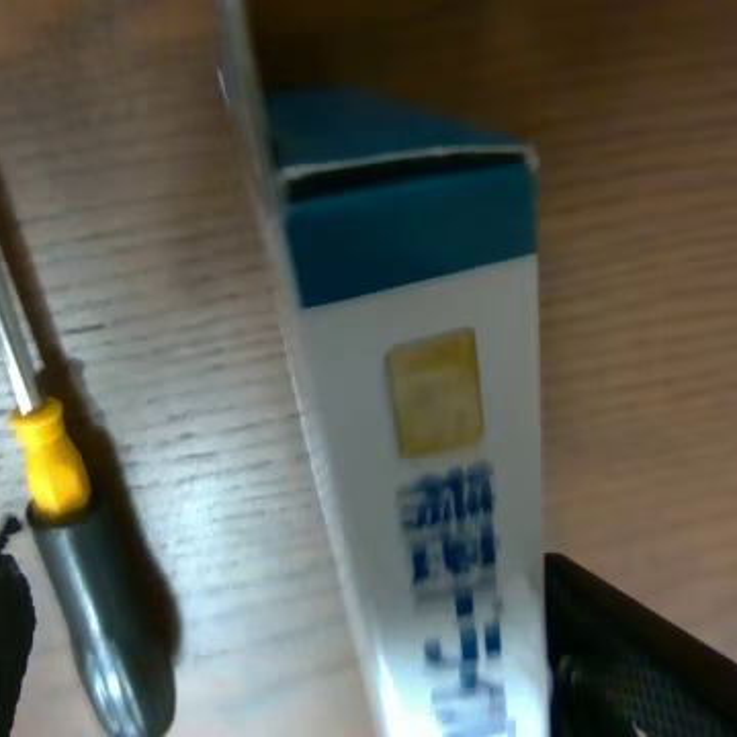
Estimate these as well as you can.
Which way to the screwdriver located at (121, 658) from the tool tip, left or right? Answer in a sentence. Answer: I'd say left.
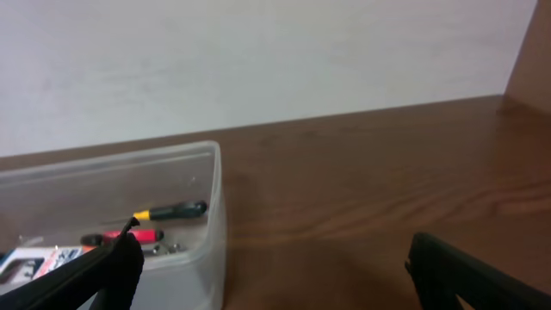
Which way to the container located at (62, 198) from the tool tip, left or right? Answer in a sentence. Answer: I'd say left.
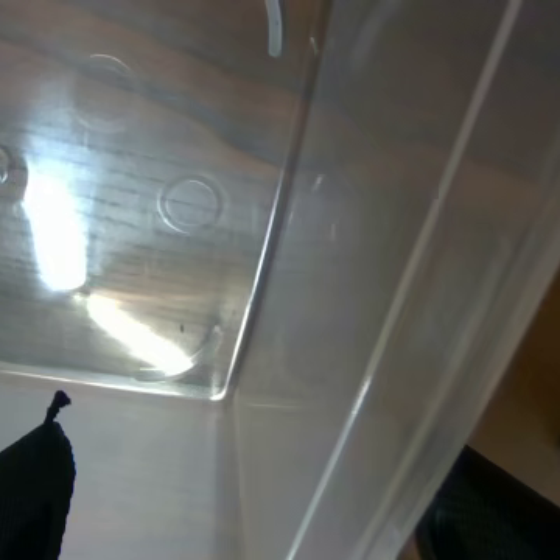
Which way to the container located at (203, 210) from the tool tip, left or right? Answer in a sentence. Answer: I'd say left.
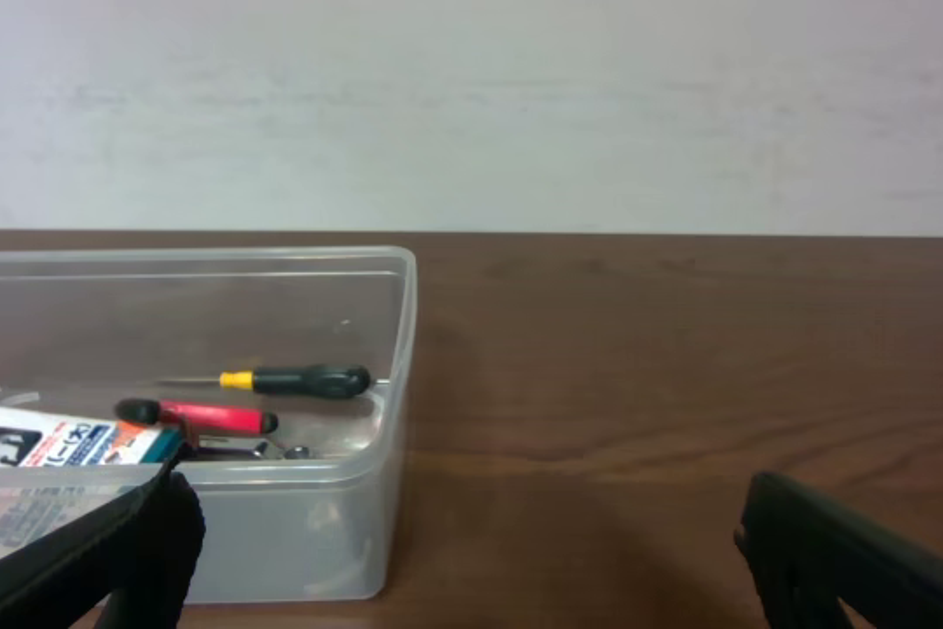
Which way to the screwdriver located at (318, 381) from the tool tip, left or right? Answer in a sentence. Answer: I'd say left.
